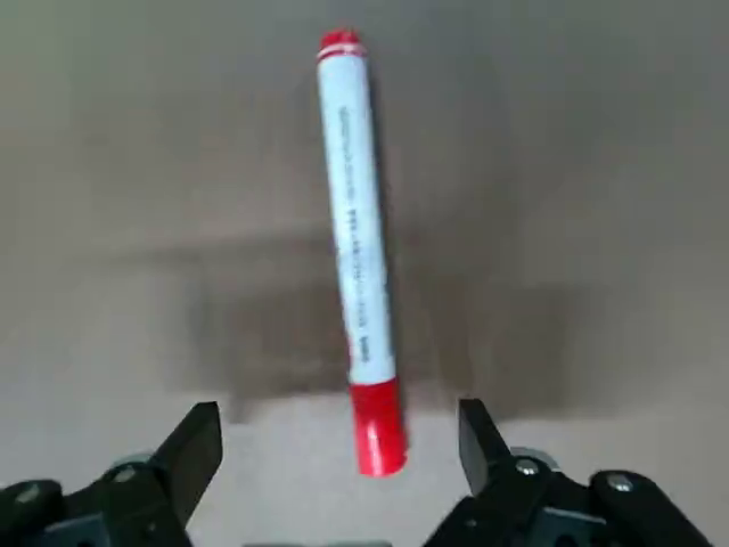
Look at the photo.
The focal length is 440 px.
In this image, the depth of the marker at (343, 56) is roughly 13.6cm.
